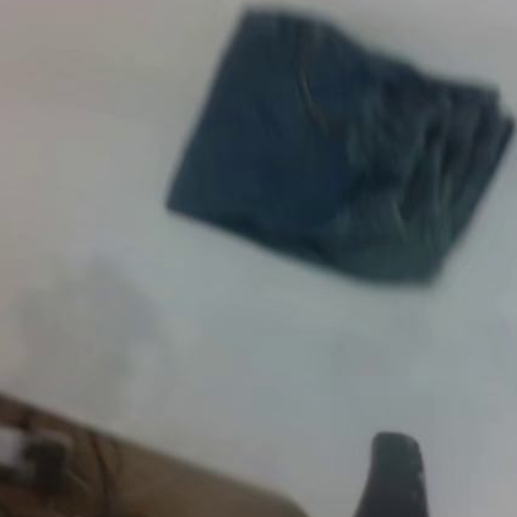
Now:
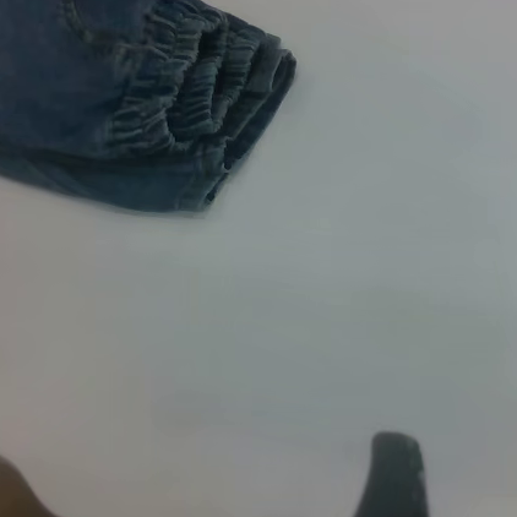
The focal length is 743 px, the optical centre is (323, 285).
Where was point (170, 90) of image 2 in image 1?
[400, 182]
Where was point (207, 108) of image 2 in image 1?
[434, 192]
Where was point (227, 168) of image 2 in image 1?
[453, 242]
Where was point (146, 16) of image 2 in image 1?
[373, 107]
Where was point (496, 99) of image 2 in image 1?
out of view
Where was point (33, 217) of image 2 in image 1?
[292, 297]
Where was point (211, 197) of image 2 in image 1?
[440, 274]
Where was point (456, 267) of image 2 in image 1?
out of view
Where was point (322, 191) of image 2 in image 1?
out of view
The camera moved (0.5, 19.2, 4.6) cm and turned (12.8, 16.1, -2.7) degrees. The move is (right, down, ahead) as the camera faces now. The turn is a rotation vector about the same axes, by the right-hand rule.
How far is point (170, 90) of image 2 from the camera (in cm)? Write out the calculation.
In image 1: (400, 182)
Lens distortion: small
With the camera's turn undone = (400, 182) rotated by (-12.8, -16.1, 2.7) degrees = (190, 348)
Disparity in y = 348 - 90 = 258 px
Pixels from centre = 348 - 285 = 63 px
Depth = (focal length · move down - pixels from centre · move ahead) / disparity = (743 · 19.2 - 63 · 4.6) / 258 = (14265.6 - 289.8) / 258 = 13975.8 / 258 = 54.2 cm
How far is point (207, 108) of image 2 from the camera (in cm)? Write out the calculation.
In image 1: (434, 192)
Lens distortion: small
With the camera's turn undone = (434, 192) rotated by (-12.8, -16.1, 2.7) degrees = (223, 360)
Disparity in y = 360 - 108 = 252 px
Pixels from centre = 360 - 285 = 75 px
Depth = (focal length · move down - pixels from centre · move ahead) / disparity = (743 · 19.2 - 75 · 4.6) / 252 = (14265.6 - 345) / 252 = 13920.6 / 252 = 55.2 cm
